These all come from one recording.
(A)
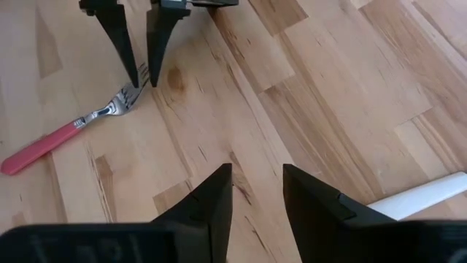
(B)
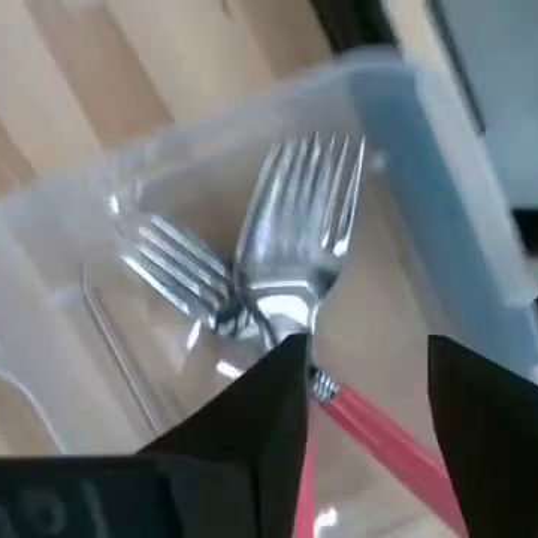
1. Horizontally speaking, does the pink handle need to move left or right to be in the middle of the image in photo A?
right
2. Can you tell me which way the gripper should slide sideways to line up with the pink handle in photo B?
right
